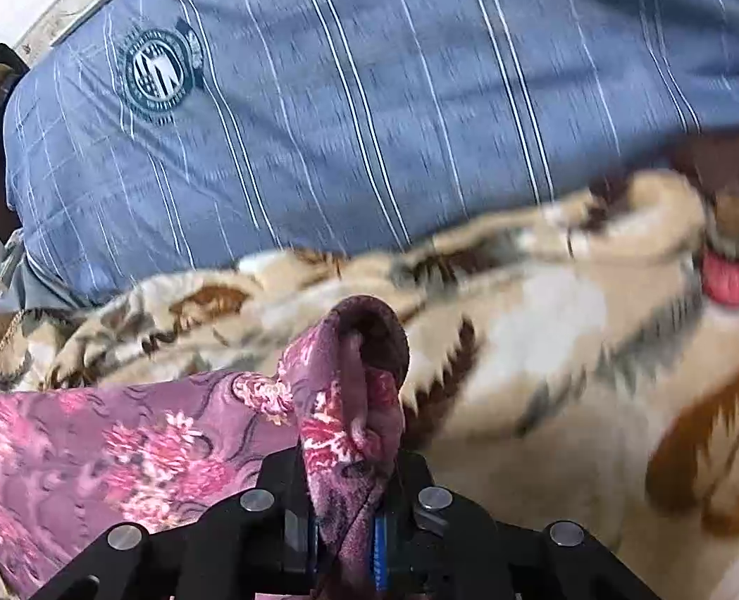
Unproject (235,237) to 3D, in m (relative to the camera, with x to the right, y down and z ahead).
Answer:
(-0.161, -0.076, 0.501)

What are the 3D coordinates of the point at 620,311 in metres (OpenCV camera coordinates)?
(0.192, 0.009, 0.291)

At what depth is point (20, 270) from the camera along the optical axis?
619mm

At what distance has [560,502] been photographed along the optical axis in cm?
21.4

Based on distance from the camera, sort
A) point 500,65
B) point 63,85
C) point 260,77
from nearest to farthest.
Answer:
point 500,65, point 260,77, point 63,85

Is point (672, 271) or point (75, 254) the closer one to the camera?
point (672, 271)

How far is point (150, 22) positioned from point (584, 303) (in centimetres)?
56.3

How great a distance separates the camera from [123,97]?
457 mm

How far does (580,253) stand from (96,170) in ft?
2.039

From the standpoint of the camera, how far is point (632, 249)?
0.311 meters

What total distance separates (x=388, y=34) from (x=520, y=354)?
0.311 m

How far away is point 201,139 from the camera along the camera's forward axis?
0.458m

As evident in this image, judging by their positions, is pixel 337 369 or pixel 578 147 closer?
pixel 337 369

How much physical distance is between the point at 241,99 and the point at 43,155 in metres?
0.412

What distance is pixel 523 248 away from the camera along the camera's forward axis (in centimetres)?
36.5

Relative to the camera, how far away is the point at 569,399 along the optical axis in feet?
0.829

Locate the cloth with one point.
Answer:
(105, 453)

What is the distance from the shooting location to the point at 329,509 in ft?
0.267
